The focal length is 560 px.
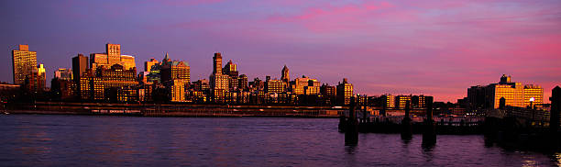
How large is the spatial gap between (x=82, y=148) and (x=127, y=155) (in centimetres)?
980

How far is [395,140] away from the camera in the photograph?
74.8 meters

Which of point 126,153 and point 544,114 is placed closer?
point 126,153

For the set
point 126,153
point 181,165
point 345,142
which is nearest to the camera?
point 181,165

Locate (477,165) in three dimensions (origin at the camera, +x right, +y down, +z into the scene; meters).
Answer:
(17.45, 7.28, 49.69)

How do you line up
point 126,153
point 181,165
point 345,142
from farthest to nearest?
point 345,142 > point 126,153 > point 181,165

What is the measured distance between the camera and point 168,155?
177ft

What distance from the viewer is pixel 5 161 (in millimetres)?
48688

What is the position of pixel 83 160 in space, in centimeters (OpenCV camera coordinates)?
(-1761, 686, 5016)

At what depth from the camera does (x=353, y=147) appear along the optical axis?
64125mm

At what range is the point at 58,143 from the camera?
66.1 meters

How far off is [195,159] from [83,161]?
385 inches

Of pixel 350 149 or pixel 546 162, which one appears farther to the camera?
pixel 350 149

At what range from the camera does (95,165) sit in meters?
46.4

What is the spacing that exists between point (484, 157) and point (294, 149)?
1986 centimetres

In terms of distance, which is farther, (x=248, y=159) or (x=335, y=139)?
(x=335, y=139)

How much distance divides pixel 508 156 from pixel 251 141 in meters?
31.3

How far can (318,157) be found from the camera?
5431 centimetres

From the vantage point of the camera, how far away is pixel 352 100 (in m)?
71.6

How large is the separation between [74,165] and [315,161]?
812 inches

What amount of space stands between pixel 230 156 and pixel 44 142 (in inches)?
1054

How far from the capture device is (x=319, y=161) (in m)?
50.5

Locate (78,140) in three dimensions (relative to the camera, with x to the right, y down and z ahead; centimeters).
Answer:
(-2545, 721, 7050)
